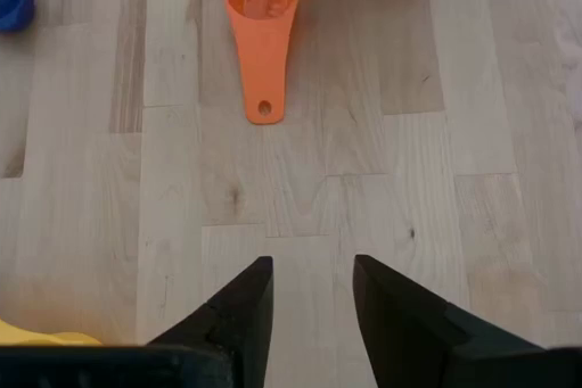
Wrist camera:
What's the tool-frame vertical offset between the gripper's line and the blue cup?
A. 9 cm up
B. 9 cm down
A. 9 cm up
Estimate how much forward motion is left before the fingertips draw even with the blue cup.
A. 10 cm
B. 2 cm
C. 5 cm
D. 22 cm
D. 22 cm
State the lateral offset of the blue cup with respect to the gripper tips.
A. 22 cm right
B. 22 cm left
B. 22 cm left
